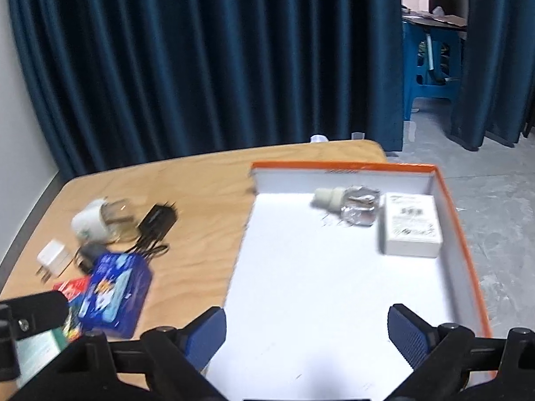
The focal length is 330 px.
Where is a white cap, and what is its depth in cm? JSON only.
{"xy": [327, 198], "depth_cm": 38.5}
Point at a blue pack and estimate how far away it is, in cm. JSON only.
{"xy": [119, 281], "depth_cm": 29.2}
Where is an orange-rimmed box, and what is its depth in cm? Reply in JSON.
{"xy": [313, 288], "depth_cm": 32.0}
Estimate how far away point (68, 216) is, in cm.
43.7
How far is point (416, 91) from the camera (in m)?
1.343
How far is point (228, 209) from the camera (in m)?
0.419
